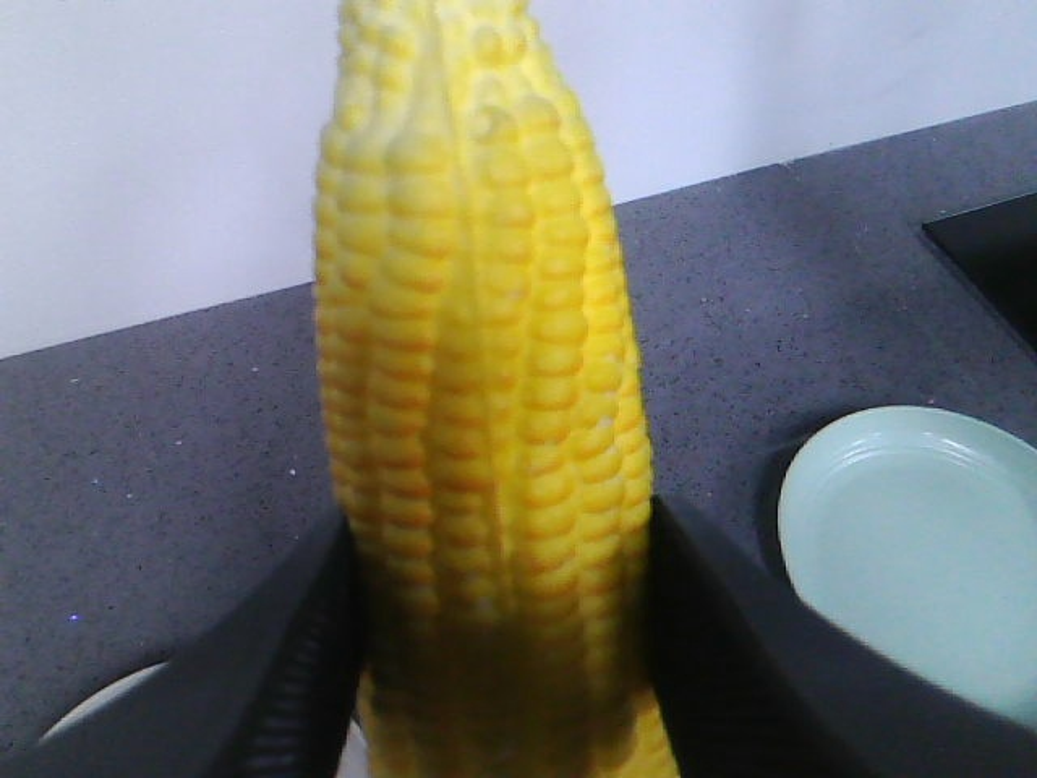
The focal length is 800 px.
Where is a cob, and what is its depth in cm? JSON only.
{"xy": [480, 389], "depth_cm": 9.1}
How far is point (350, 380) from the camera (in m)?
0.095
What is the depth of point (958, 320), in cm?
55.2
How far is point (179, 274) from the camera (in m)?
0.515
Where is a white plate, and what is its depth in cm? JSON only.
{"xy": [909, 503], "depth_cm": 45.8}
